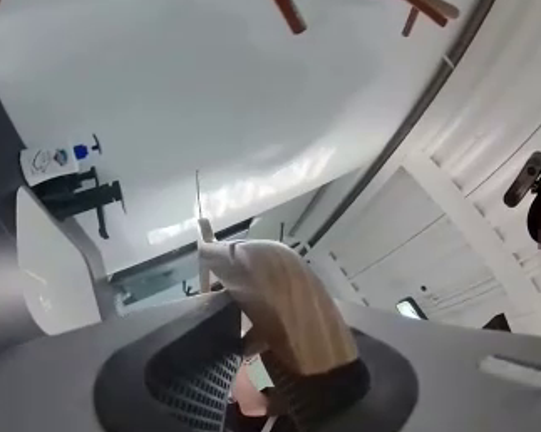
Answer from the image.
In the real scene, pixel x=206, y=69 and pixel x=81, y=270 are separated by 663 mm, point to point.
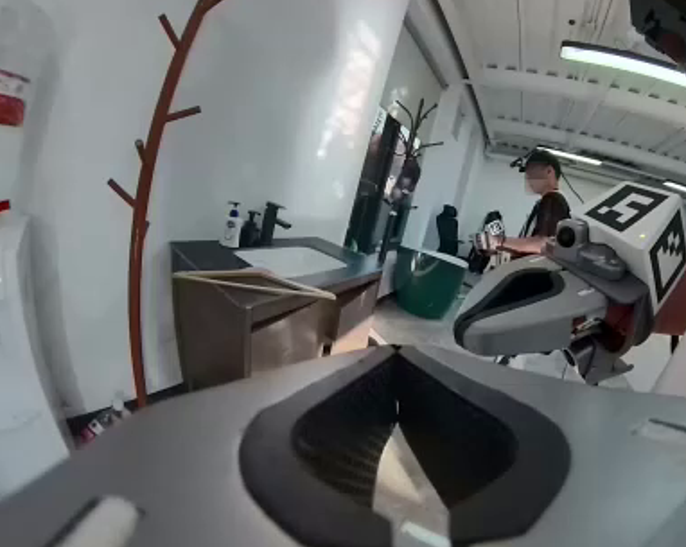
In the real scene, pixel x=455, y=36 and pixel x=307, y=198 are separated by 2131 mm, point to point.
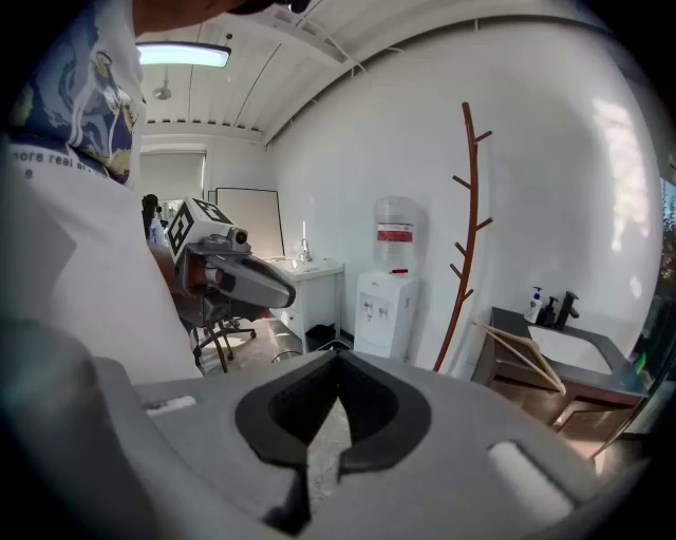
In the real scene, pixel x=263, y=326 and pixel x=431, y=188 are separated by 2087 mm, point to point.
